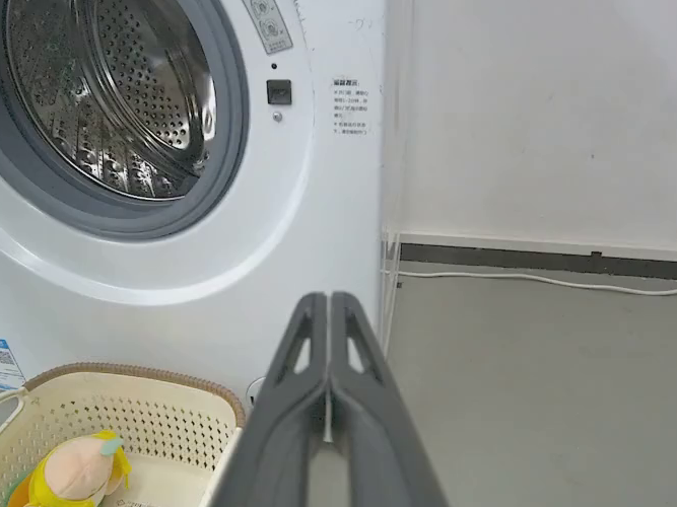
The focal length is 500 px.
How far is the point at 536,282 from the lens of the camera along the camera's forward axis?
1047 mm

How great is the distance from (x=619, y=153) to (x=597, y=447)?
0.536 m

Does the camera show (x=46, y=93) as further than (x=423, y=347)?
No

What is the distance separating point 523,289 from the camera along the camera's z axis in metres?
1.024

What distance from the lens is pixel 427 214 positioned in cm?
106.8

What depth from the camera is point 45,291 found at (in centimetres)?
61.9

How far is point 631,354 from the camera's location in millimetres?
847

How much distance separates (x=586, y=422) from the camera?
0.726 meters

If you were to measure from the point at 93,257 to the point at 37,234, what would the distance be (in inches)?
3.08

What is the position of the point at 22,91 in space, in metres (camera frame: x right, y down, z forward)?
(-0.383, -0.197, 0.596)

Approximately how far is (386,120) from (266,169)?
5.11 inches

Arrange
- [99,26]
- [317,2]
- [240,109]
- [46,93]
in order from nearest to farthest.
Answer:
1. [317,2]
2. [240,109]
3. [46,93]
4. [99,26]

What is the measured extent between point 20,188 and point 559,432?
30.66 inches

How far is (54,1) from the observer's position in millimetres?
614

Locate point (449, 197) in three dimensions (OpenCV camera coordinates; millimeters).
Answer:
(225, -115, 1040)

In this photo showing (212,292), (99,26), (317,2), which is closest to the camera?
(317,2)

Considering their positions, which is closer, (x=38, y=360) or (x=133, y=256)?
(x=133, y=256)

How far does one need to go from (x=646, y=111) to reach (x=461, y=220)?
1.215ft

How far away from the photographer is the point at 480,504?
61.9cm

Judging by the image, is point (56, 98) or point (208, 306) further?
point (56, 98)

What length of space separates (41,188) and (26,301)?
0.546ft

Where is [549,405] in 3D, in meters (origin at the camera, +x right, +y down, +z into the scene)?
(0.320, 0.230, 0.759)

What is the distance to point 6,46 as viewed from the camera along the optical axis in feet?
1.837
